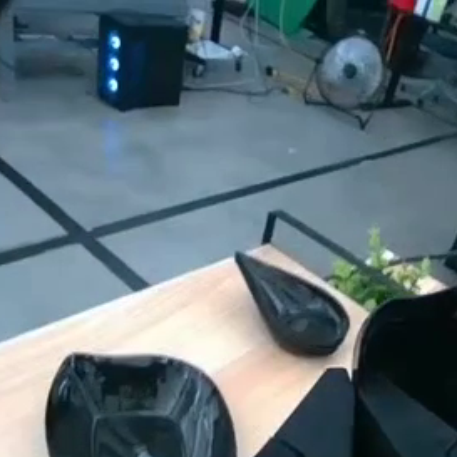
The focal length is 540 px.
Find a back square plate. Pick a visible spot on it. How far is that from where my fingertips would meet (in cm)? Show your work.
Where the fingertips would meet: at (353, 398), depth ≈ 11.0 cm
Back square plate: at (136, 422), depth ≈ 25.8 cm
Forward = object depth − fingertip depth = 25.8 − 11.0 = 14.8 cm
Right of the fingertips ≈ -9.0 cm
Down from the fingertips ≈ 3.8 cm
Total distance = √(forward² + right² + down²) = √(14.8² + (-9.0)² + 3.8²) = 17.7 cm
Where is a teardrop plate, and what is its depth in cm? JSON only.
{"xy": [292, 305], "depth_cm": 36.3}
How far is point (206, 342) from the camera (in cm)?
35.1
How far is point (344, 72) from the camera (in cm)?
382.1
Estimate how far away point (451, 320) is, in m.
0.12
